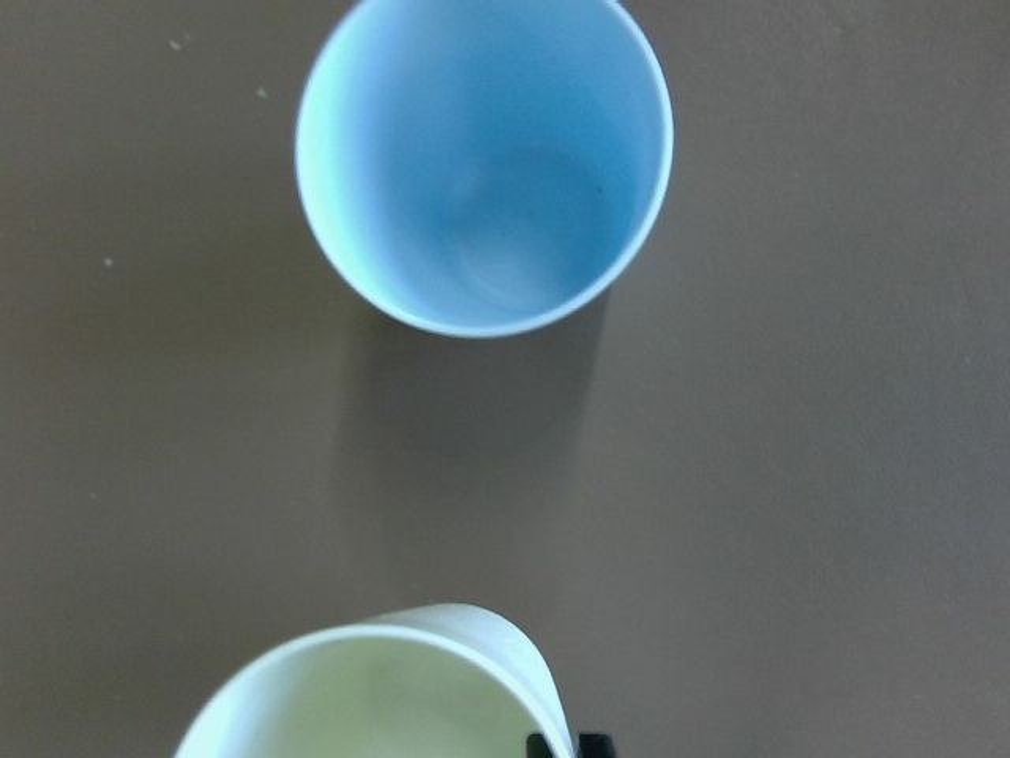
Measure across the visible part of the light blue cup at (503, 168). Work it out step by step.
Physical size ≈ 7.7 cm
Edge pixels: (297, 168), (669, 168)
Size in the image = 669 - 297 = 372 px
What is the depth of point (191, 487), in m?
0.249
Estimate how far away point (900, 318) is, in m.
0.211
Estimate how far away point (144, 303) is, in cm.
25.2
